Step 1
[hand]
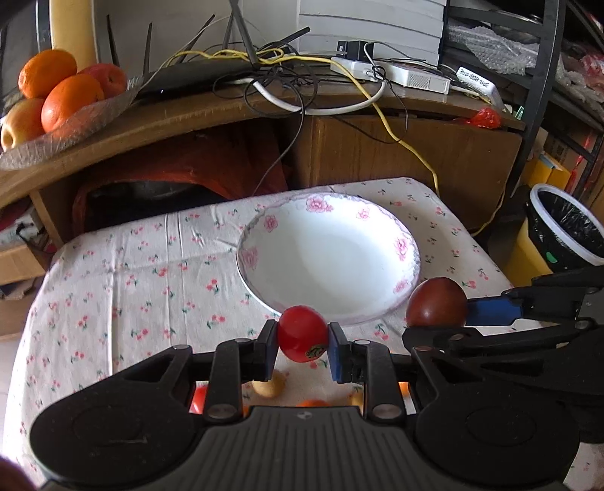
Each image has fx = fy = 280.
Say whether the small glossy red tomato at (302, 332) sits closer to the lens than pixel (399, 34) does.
yes
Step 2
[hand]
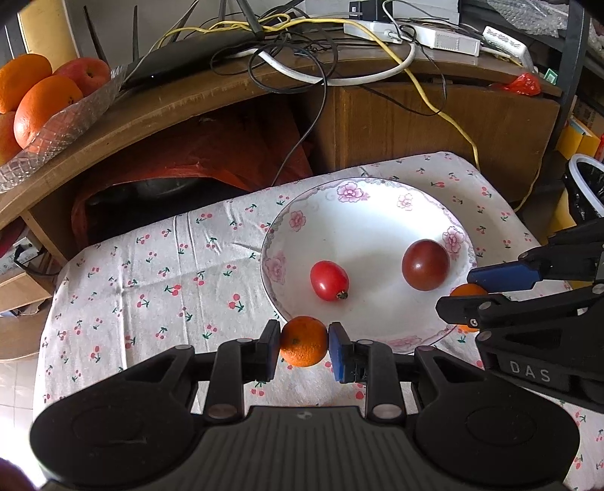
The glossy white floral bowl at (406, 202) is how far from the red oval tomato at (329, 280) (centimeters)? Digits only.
12.2
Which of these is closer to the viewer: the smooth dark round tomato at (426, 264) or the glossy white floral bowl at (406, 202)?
smooth dark round tomato
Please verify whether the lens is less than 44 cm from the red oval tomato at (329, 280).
yes
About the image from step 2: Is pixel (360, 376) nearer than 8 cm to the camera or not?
no
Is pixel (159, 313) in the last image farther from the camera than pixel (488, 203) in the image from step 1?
no
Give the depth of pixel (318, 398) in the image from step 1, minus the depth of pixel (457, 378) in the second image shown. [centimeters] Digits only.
13.3
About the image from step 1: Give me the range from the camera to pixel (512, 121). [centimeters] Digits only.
38.3
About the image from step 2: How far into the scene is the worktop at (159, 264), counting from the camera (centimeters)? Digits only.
27.0
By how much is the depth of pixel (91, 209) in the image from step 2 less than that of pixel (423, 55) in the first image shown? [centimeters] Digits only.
24.2
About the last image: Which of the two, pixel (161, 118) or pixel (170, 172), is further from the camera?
pixel (170, 172)
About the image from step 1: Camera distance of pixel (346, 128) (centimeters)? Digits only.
34.1
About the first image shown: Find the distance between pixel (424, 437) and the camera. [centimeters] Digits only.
4.8
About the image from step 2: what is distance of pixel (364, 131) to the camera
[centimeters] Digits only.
29.8
